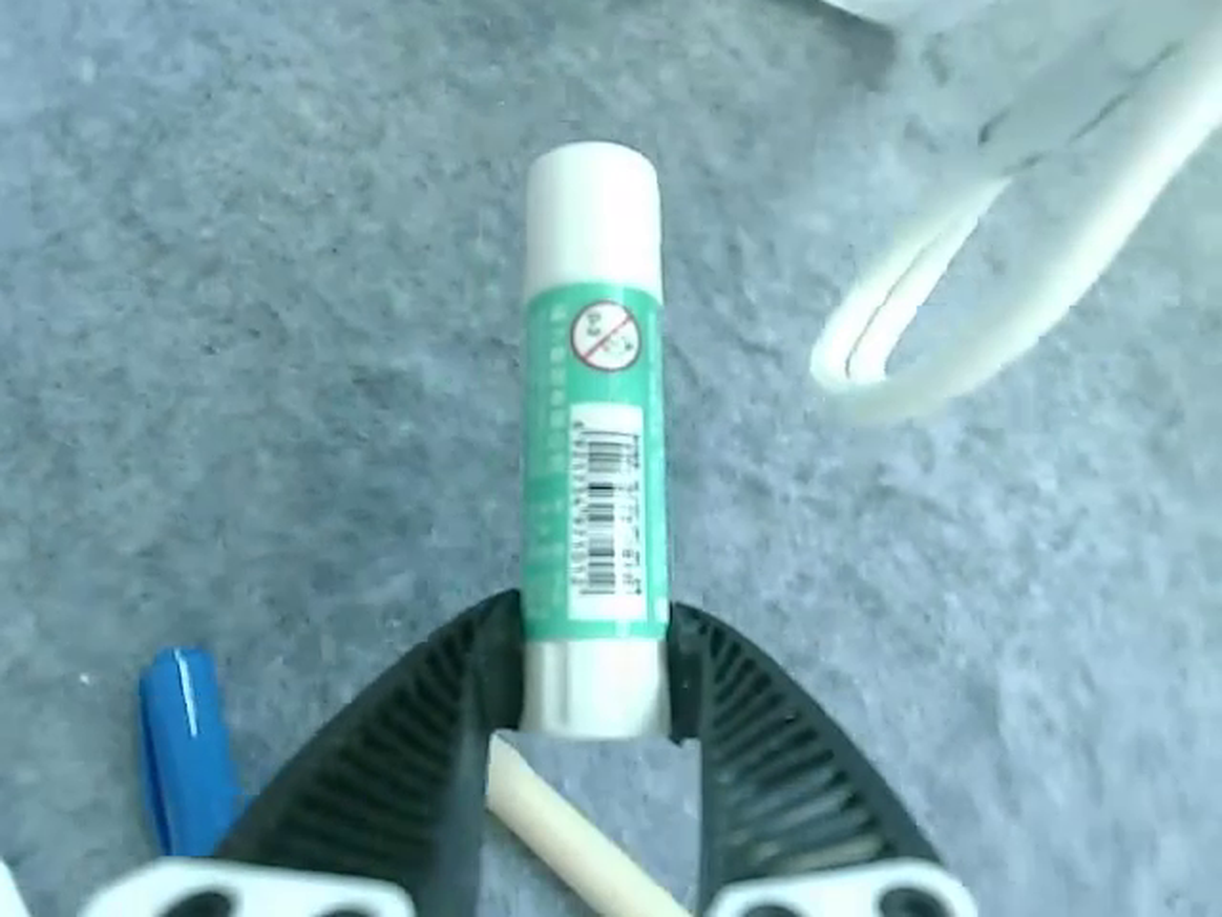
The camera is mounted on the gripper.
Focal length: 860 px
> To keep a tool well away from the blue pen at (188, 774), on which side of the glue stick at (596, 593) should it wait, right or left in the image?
right
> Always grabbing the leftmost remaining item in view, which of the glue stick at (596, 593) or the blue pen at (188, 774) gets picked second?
the glue stick
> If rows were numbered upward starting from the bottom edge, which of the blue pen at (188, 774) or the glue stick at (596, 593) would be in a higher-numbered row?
the glue stick
